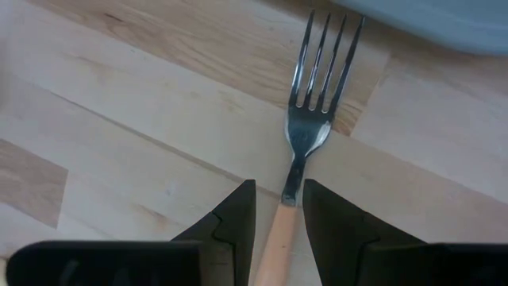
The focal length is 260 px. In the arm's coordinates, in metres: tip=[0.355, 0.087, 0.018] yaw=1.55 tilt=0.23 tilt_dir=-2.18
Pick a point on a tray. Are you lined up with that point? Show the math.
Tray: at (444, 23)
Where the gripper would land: (285, 166)
Gap right in the image ≈ 0.058 m
Gap up in the image ≈ 0.065 m
Image right, in the arm's axes = (cos(yaw), sin(yaw)) = (cos(1.55), sin(1.55)) = (0.021, 1.000)
Image up, in the arm's axes = (-sin(yaw), cos(yaw)) = (-1.000, 0.021)
Move = gap right × image right + gap up × image up = 0.058 × (0.021, 1.000) + 0.065 × (-1.000, 0.021) = (-0.064, 0.059) m
New position = tip + move = (0.355, 0.087) + (-0.064, 0.059) = (0.291, 0.146) m
Length of the move = √((-0.064)² + 0.059²) = 0.087 m
Lined up (within 0.02 m)? 0.087 ≥ 0.02, so no
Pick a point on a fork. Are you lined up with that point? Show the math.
Fork: at (305, 119)
Where the gripper would land: (285, 166)
Gap right in the image ≈ 0.009 m
Gap up in the image ≈ 0.025 m
Image right, in the arm's axes = (cos(yaw), sin(yaw)) = (cos(1.55), sin(1.55)) = (0.021, 1.000)
Image up, in the arm's axes = (-sin(yaw), cos(yaw)) = (-1.000, 0.021)
Move = gap right × image right + gap up × image up = 0.009 × (0.021, 1.000) + 0.025 × (-1.000, 0.021) = (-0.025, 0.010) m
New position = tip + move = (0.355, 0.087) + (-0.025, 0.010) = (0.330, 0.097) m
Length of the move = √((-0.025)² + 0.010²) = 0.027 m
Lined up (within 0.02 m)? 0.027 ≥ 0.02, so no
